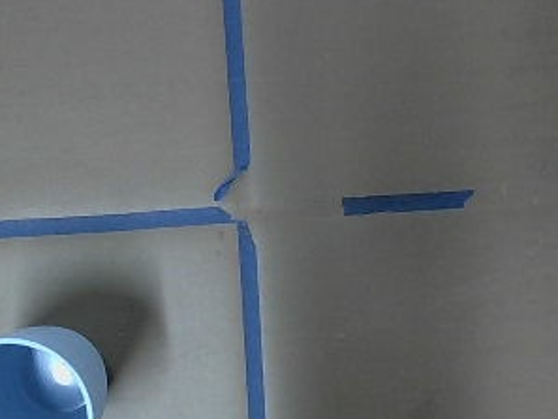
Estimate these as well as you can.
Where along the depth axis is the surface at (x=239, y=145), counting from the camera? That's 497 millimeters.
Work out how far the surface at (x=493, y=275) is from the camera's viewpoint. Approximately 503 millimeters.
Work out how far the surface at (x=500, y=359) is from the camera's viewpoint. It's 505 millimeters away.
Based on this photo, what's the distance between the surface at (x=493, y=275) and the surface at (x=403, y=361)? Straight line: 71 millimeters.
The surface at (x=98, y=124) — depth? 495 millimeters from the camera.
For the log: distance between the surface at (x=185, y=61) and the surface at (x=98, y=124)? Best guess: 61 millimeters.
